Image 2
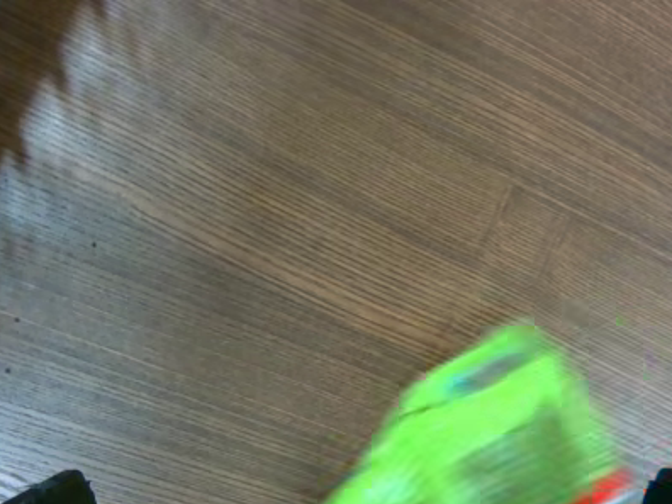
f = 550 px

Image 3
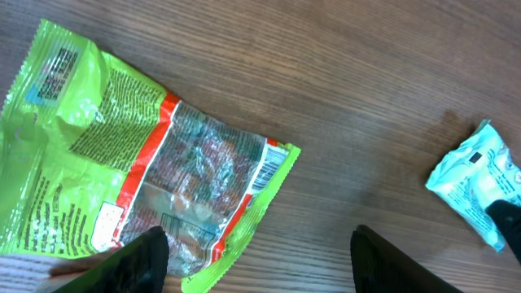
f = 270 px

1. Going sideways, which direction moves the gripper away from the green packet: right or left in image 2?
left
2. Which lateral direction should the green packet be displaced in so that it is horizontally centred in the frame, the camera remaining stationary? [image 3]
right
